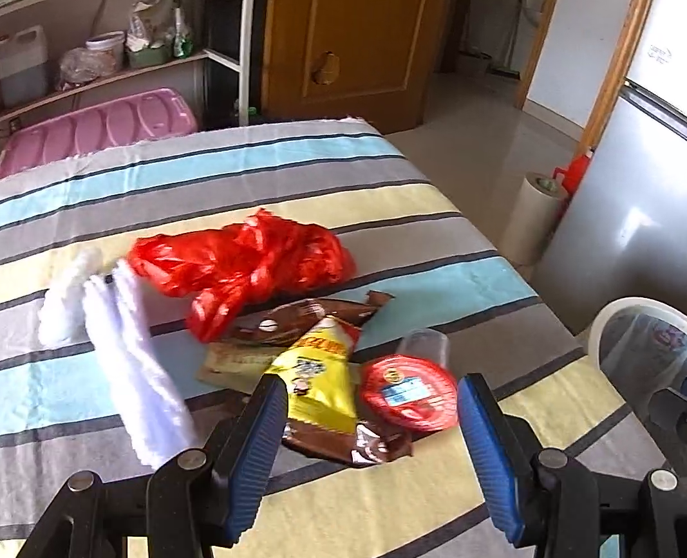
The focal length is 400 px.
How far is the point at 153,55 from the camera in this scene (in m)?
0.957

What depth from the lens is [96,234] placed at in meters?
0.261

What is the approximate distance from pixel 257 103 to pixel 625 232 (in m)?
1.121

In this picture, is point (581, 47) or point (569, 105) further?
point (569, 105)

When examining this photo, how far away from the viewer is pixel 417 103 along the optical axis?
63.70 inches

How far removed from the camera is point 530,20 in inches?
109.83

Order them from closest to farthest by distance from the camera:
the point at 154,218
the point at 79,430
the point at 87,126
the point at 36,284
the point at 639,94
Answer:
the point at 79,430, the point at 36,284, the point at 154,218, the point at 639,94, the point at 87,126

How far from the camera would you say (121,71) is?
93.7 centimetres

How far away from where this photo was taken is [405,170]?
14.58 inches

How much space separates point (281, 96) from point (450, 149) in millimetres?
791

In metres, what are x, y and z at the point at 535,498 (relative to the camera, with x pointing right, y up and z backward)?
(0.038, -0.045, -0.064)

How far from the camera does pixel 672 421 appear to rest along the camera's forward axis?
0.127 meters

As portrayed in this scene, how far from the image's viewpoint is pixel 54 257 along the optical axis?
239 mm

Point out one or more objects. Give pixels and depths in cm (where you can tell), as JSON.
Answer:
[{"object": "striped table", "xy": [57, 472]}, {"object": "red plastic bag", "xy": [245, 260], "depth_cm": 19.8}, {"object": "yellow snack packet", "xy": [319, 376], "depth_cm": 16.2}, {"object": "metal shelf rack", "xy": [244, 33], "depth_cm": 86.4}, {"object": "red lid", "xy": [409, 389], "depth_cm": 17.0}, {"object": "white roll", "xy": [538, 214], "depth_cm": 97.3}]

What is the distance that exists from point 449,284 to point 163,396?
0.190 m

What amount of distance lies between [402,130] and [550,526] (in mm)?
1788

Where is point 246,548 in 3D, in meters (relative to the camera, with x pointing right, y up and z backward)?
(-0.043, -0.113, -0.136)

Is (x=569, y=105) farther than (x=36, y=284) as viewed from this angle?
Yes
